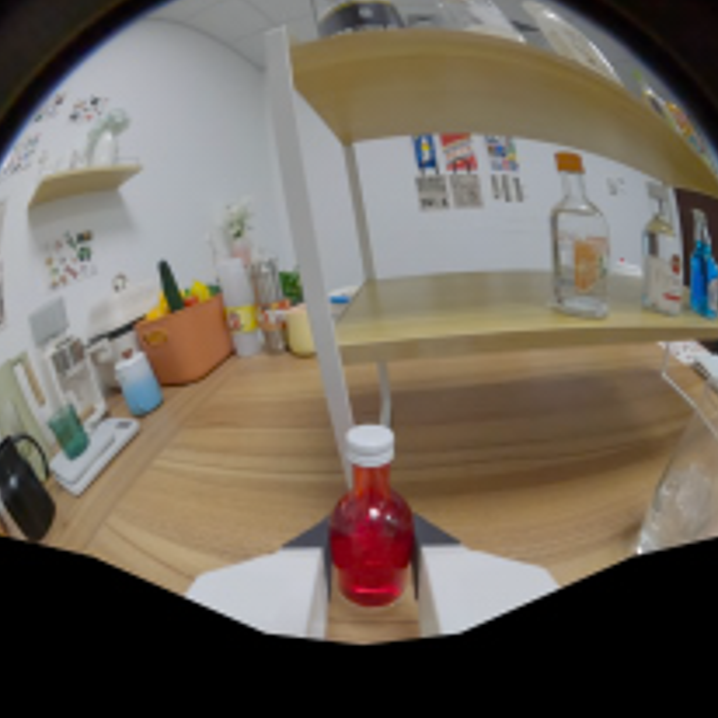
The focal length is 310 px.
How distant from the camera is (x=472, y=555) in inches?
3.06

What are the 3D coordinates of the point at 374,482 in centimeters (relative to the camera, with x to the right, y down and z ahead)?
(0.5, 4.3, 10.1)

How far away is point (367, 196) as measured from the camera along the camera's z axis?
67.97 inches

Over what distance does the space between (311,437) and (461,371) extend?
0.241 meters

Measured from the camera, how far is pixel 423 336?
14.0 centimetres

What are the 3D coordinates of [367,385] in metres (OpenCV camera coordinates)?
(0.013, 0.038, 0.446)

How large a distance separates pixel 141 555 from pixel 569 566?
0.367 metres

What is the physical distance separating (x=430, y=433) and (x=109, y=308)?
0.680 m

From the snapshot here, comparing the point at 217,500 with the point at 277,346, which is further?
the point at 277,346

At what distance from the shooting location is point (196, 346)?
54.7 centimetres

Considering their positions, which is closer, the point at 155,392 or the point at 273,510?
the point at 273,510

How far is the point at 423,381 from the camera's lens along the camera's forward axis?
0.430 meters

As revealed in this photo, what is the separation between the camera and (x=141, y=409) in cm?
45.0

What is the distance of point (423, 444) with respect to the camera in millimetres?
303

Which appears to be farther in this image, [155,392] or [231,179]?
[231,179]

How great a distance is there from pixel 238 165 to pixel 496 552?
1.855 m

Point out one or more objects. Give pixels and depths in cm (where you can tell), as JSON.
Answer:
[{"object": "clear corked bottle", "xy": [576, 242]}, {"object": "white post", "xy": [308, 242], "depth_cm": 12.6}, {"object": "clear glass", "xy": [691, 486]}, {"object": "blue bottle", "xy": [698, 266]}, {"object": "wooden shelf", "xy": [496, 301], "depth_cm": 18.3}, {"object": "black bag", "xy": [22, 486]}]

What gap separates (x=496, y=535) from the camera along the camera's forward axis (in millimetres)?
185
